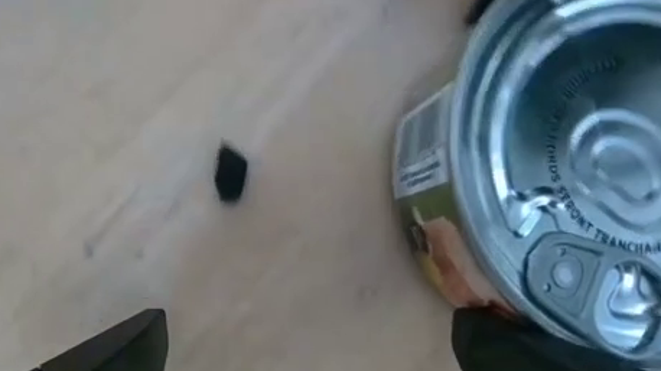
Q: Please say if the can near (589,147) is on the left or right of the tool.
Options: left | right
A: right
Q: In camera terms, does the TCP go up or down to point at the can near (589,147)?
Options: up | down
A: up
